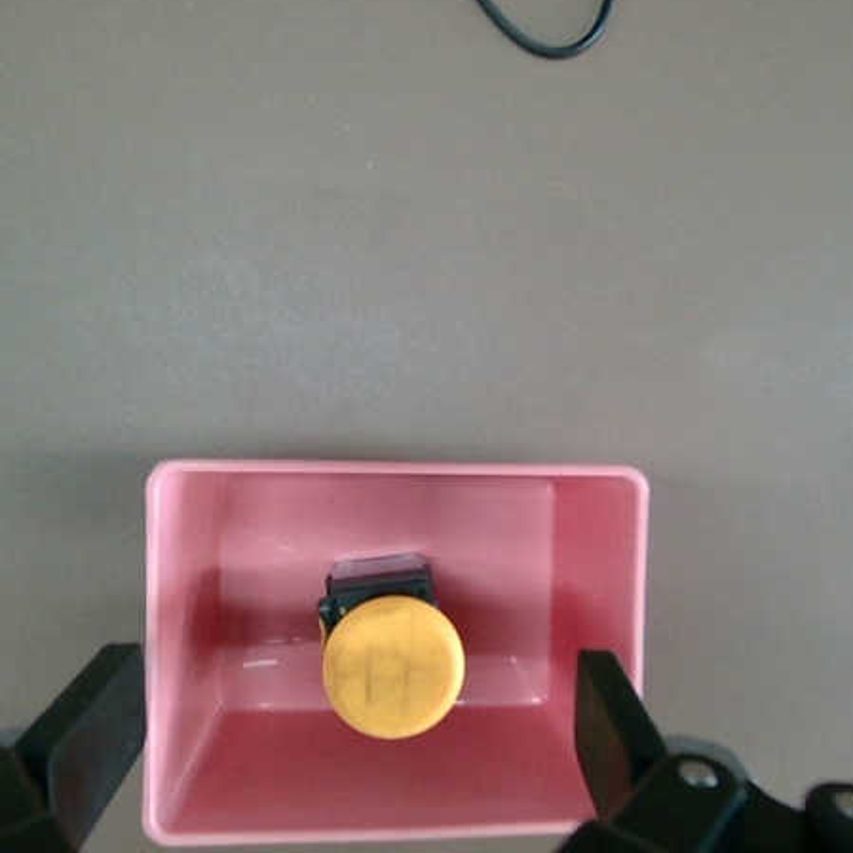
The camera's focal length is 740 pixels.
Q1. I'm about to grab the yellow button. How wide is it?
A1. About 38 mm.

Q2. Can you tell me whether the yellow button or the pink tray is closer to the camera?
A2. The yellow button.

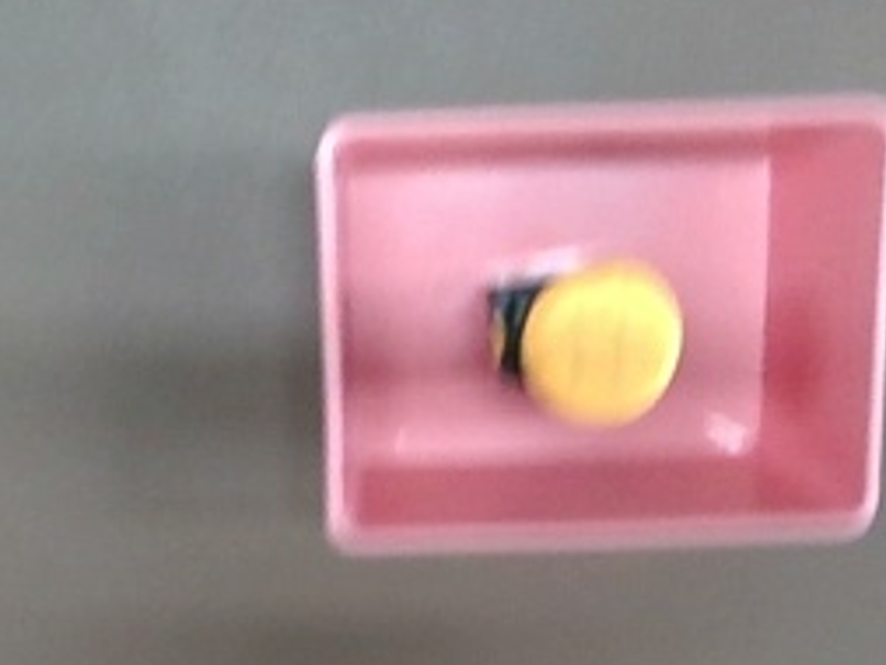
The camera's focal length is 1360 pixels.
Q3. Can you tell me whether the yellow button or the pink tray is closer to the camera?
A3. The yellow button.

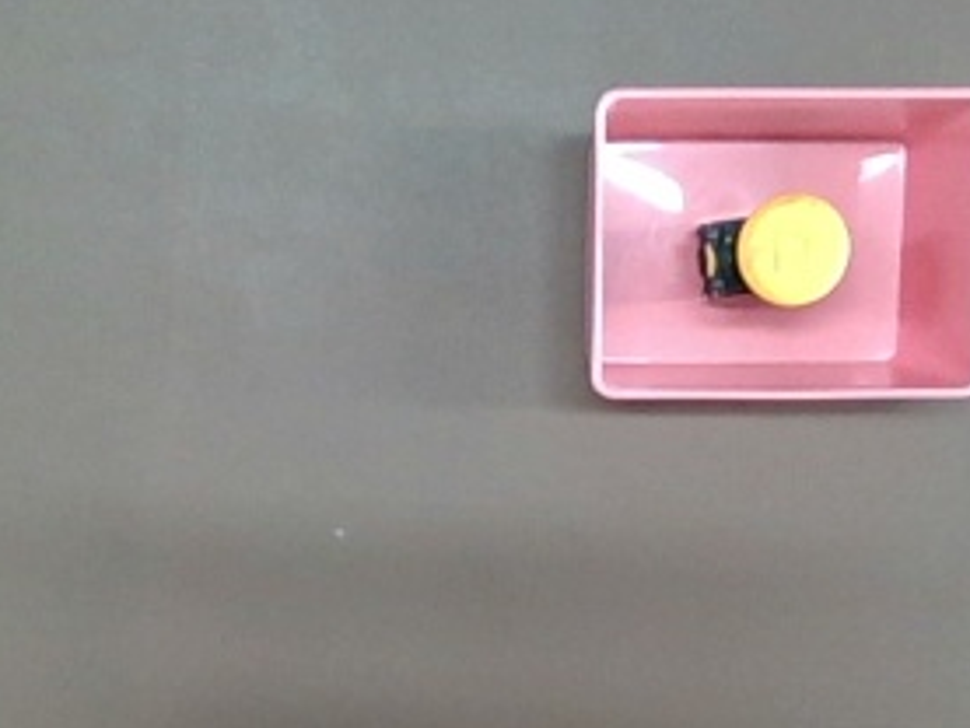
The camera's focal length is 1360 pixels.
Q4. Can you tell me whether the pink tray or the yellow button is closer to the camera?
A4. The yellow button.

